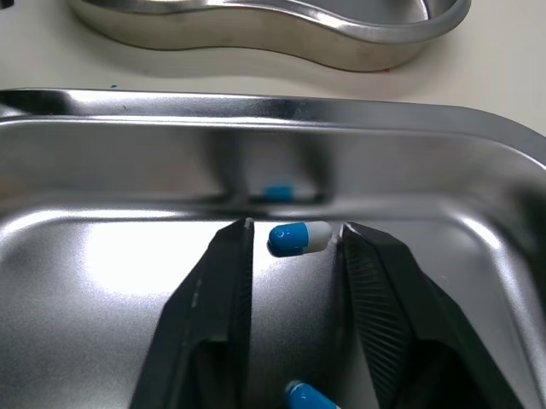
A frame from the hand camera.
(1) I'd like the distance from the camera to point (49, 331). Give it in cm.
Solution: Roughly 8.3 cm
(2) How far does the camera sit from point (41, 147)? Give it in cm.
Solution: Roughly 8.5 cm
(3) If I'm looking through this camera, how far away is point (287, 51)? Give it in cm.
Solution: Roughly 13.8 cm
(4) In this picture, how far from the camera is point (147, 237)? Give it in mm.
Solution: Roughly 96 mm
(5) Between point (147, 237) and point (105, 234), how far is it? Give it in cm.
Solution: Roughly 1.2 cm
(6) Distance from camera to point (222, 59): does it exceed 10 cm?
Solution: Yes
